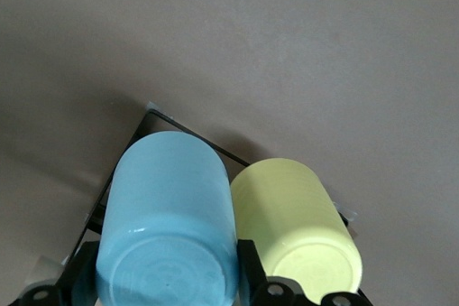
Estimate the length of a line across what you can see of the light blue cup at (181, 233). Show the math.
Actual size ≈ 5.4 cm
Edge pixels: (102, 233), (234, 233)
Apparent size = 234 − 102 = 132 px
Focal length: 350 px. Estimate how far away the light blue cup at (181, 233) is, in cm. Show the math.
Distance from the camera = focal length × actual size / apparent size = 350 × 5.4 / 132 = 14.3 cm
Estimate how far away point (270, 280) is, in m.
0.126
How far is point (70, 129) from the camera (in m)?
0.323
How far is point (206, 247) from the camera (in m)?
0.131
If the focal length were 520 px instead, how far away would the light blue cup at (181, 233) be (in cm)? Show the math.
Distance from the camera = focal length × actual size / apparent size = 520 × 5.4 / 132 = 21.3 cm
